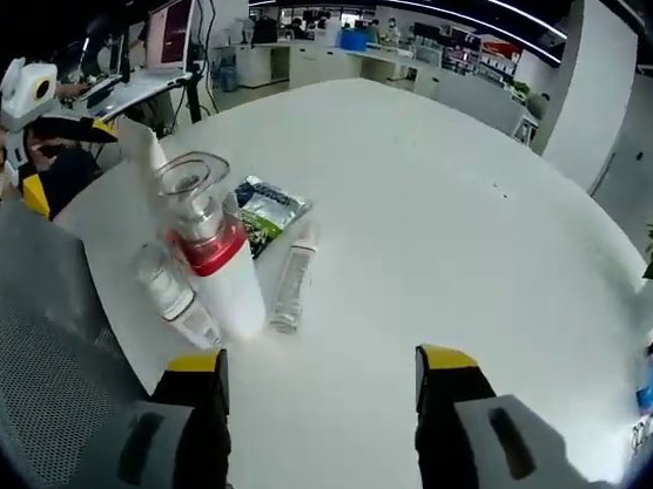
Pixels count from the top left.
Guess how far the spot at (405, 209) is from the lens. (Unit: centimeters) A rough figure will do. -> Estimated at 34 centimeters.
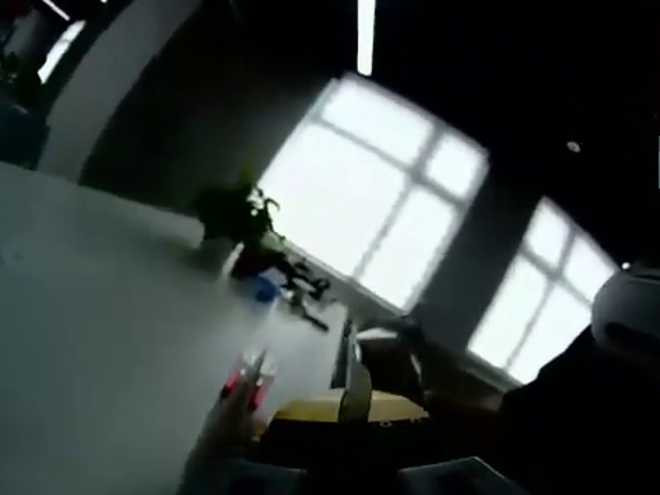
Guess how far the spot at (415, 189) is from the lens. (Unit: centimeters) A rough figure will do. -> Estimated at 245 centimeters.
